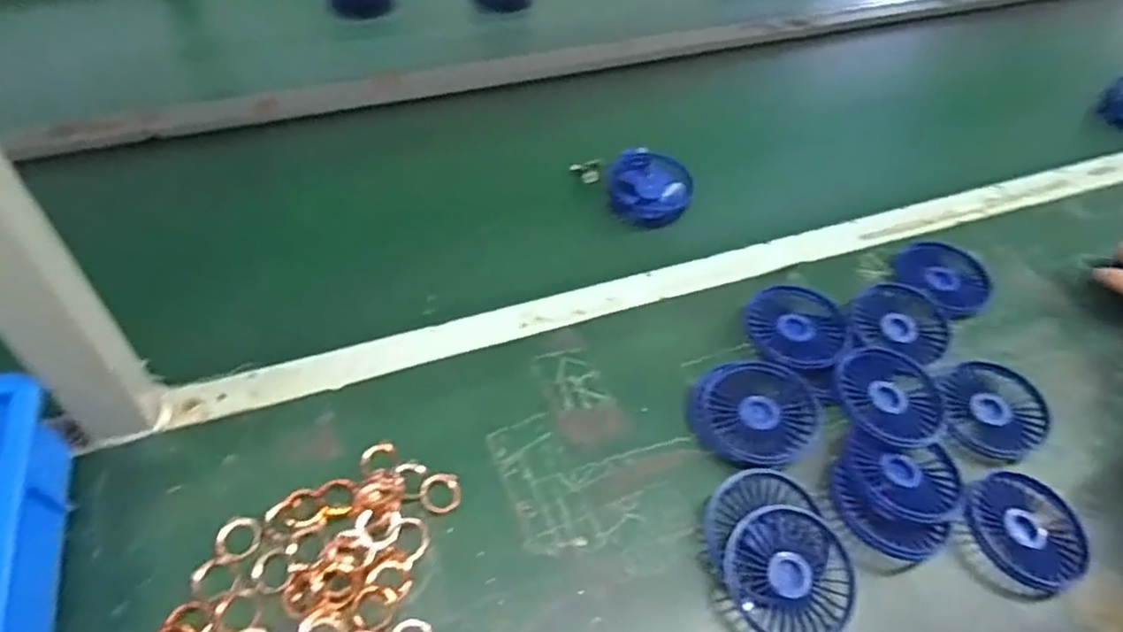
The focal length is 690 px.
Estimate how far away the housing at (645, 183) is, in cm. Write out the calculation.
Endpoints: (606, 188), (693, 188)
Physical span ≈ 9.2 cm
Span in the image = 693 − 606 = 87 px
Depth = focal length × physical span / span in the image = 690 × 9.2 / 87 = 73.0 cm
